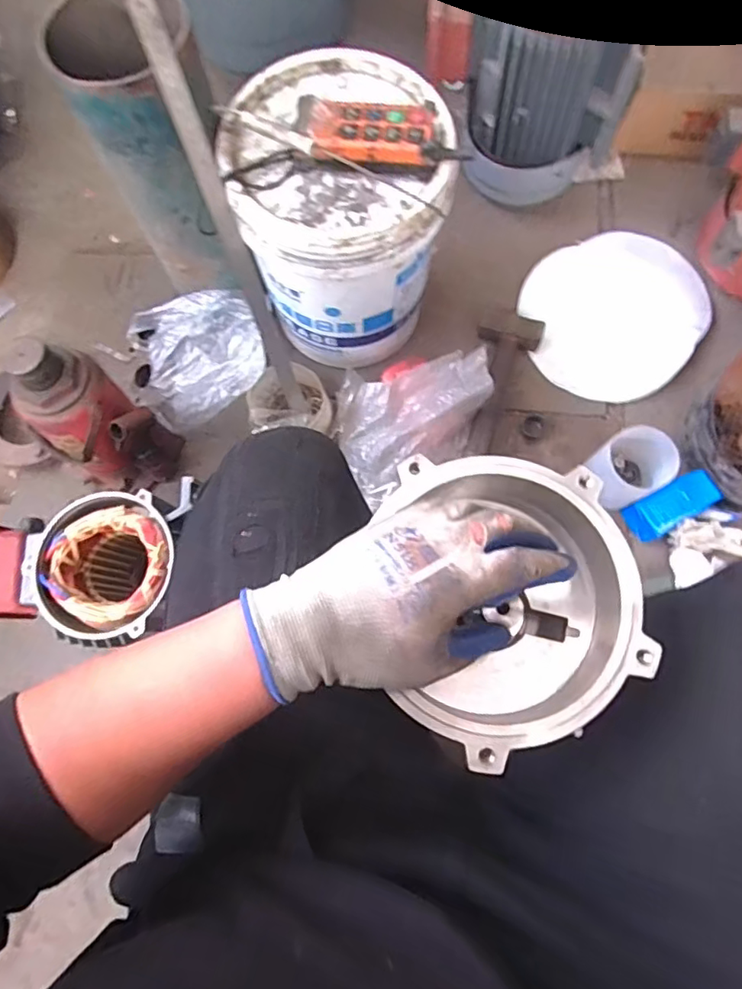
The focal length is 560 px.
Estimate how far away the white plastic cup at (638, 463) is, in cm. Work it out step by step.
Opposite edges: (599, 499), (680, 457)
True size ≈ 13.4 cm
Apparent size = √((680 − 599)² + (499 − 457)²) = 91 px
Depth = focal length × true size / apparent size = 560 × 13.4 / 91 = 82.5 cm
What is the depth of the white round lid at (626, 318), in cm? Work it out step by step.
Opposite edges: (516, 310), (713, 310)
True size ≈ 32.9 cm
Apparent size = 713 − 516 = 197 px
Depth = focal length × true size / apparent size = 560 × 32.9 / 197 = 93.5 cm
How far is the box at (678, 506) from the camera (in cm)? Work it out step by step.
Opposite edges: (629, 531), (713, 482)
True size ≈ 14.4 cm
Apparent size = √((713 − 629)² + (531 − 482)²) = 97 px
Depth = focal length × true size / apparent size = 560 × 14.4 / 97 = 83.1 cm
